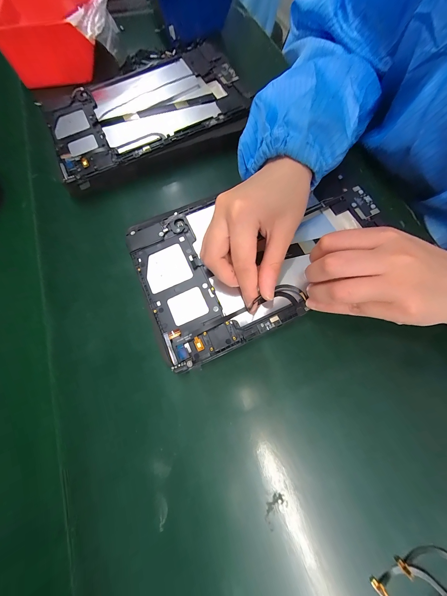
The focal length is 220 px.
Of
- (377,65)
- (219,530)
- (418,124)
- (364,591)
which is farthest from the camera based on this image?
(219,530)

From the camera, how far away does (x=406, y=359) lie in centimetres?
25.2

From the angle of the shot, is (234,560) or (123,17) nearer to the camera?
(234,560)

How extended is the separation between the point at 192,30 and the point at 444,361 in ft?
1.849

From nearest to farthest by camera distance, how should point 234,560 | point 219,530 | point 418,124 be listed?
point 418,124 < point 234,560 < point 219,530

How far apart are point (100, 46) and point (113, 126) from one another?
5.60 inches

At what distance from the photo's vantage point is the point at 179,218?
237mm

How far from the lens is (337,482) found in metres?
0.174

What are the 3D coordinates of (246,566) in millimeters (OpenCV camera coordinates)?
(28, 318, 266)

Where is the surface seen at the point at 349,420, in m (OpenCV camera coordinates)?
(0.126, 0.122, 0.223)

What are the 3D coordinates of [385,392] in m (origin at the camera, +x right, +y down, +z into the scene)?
(0.170, 0.099, 0.236)

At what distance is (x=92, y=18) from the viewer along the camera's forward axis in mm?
305

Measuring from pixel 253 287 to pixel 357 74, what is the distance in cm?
21.4

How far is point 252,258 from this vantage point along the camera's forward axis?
0.173 m

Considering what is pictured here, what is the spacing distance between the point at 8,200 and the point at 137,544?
46.7cm

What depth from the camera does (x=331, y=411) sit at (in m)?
0.235

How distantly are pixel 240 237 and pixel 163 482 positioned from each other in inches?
16.08

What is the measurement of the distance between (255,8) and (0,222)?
0.882m

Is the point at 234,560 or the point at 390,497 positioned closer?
the point at 390,497

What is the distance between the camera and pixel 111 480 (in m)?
0.352

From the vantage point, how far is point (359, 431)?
212 millimetres

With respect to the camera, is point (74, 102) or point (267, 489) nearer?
point (267, 489)

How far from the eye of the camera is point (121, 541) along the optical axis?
11.72 inches
